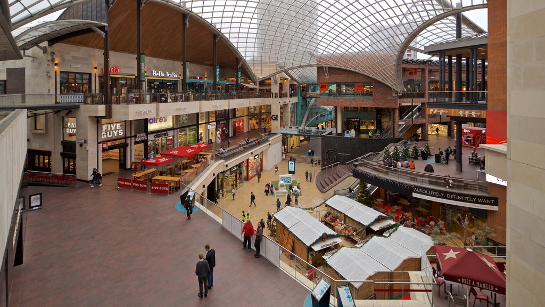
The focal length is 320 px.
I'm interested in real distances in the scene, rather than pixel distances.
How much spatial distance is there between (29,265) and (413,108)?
55.5 meters

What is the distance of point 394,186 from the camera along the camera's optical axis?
1008 inches

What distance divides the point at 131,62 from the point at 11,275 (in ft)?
105

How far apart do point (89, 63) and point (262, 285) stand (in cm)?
3028

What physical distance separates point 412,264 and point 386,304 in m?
5.37

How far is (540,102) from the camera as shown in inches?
269

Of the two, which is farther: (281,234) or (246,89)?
(246,89)

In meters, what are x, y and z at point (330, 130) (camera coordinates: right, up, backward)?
(10.11, 4.02, -56.22)

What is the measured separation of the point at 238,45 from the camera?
5681 cm

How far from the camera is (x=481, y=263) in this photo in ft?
37.1

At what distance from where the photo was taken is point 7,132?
298 inches

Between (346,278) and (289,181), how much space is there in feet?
80.9

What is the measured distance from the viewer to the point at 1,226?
19.7 ft

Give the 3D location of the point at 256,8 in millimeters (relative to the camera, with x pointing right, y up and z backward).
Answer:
(-2475, 22030, -49406)

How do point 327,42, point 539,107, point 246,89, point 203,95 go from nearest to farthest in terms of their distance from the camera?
point 539,107 → point 203,95 → point 327,42 → point 246,89

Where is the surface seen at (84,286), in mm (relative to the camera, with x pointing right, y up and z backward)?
(-6808, -4805, -11727)

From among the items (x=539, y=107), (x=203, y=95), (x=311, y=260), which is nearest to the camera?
(x=539, y=107)

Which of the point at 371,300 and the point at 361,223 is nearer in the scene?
the point at 371,300

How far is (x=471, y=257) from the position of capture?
454 inches

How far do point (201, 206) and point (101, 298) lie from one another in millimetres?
9432

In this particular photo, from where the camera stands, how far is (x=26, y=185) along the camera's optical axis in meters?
21.6

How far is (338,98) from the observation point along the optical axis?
53.3 m

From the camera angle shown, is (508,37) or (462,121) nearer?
(508,37)
